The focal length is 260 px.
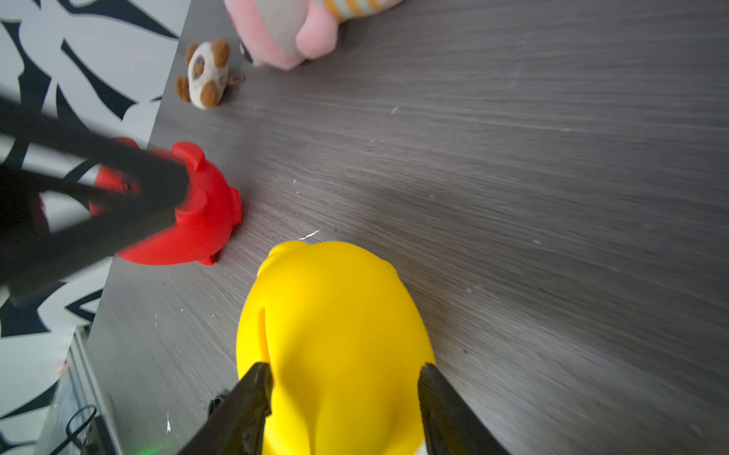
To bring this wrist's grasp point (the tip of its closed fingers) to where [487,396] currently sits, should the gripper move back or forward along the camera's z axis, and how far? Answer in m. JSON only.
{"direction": "forward", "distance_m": 0.054}

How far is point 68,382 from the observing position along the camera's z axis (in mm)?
500

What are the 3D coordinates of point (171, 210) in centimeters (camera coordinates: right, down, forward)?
(-5.9, -0.6, 8.3)

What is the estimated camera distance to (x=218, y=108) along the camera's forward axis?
36.0cm

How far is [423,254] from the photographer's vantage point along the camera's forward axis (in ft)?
0.59

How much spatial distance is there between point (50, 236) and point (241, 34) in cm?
24.6

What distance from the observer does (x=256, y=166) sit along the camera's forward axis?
0.30 meters

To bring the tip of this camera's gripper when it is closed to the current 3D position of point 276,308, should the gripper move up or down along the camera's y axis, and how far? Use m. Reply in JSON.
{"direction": "up", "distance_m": 0.019}

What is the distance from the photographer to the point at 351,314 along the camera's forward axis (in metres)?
0.11

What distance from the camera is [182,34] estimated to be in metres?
0.46

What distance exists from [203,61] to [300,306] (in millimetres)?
353

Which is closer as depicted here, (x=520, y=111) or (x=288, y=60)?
(x=520, y=111)

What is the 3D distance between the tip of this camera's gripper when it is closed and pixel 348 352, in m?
0.008

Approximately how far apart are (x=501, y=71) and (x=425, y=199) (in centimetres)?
9.4

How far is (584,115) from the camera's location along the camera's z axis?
146 mm

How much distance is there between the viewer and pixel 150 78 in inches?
19.32

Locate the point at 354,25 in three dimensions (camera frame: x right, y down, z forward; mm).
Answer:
(2, -185, 249)

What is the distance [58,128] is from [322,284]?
3.59 inches

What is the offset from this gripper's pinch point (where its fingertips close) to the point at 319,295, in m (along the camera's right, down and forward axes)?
(-0.015, -0.024, 0.014)

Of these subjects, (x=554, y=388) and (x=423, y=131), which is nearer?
(x=554, y=388)

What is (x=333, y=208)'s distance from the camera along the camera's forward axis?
0.753 ft

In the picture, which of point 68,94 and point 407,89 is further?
point 68,94

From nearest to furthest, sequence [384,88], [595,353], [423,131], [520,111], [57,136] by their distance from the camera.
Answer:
[57,136]
[595,353]
[520,111]
[423,131]
[384,88]

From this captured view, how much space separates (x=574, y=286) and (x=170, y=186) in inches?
7.51

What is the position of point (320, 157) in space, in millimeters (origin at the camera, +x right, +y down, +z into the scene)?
(-32, -65, 247)

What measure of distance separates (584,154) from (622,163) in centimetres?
1.6

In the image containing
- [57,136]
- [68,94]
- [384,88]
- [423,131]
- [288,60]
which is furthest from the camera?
[68,94]
